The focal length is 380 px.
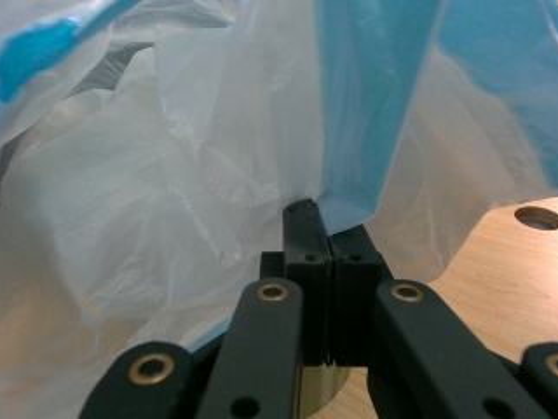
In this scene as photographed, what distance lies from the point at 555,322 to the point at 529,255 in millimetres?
88

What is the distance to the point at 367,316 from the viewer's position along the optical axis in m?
0.080

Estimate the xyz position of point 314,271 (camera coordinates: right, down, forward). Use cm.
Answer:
(0.7, 1.3, 7.8)

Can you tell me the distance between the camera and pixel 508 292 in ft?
1.127

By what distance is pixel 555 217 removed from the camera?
1.416ft

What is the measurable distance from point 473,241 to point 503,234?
1.49 inches

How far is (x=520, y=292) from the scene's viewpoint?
342 millimetres

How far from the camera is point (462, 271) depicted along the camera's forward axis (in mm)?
372

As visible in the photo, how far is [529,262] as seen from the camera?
1.227 feet

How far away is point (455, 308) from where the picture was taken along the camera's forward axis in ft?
1.099

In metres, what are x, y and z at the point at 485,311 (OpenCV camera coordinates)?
(0.181, 0.089, 0.329)

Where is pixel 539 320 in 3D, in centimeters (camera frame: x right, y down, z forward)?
(22.0, 9.3, 31.5)

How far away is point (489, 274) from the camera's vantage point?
36.4cm

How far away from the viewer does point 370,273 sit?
7.8 centimetres
